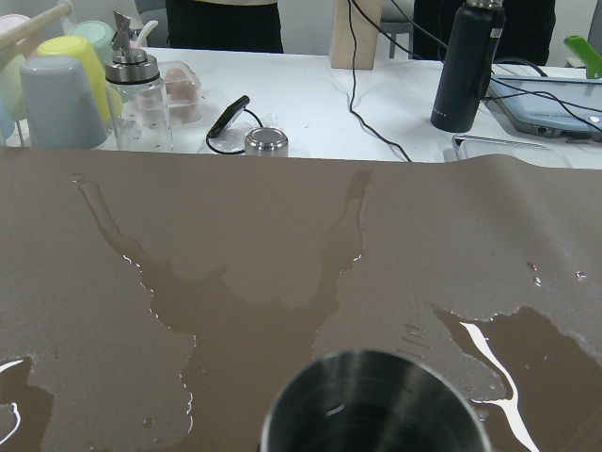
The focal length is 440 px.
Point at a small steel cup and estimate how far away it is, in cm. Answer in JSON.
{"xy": [376, 406], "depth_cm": 11.1}
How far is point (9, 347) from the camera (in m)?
0.238
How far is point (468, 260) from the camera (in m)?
0.315
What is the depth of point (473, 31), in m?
0.634
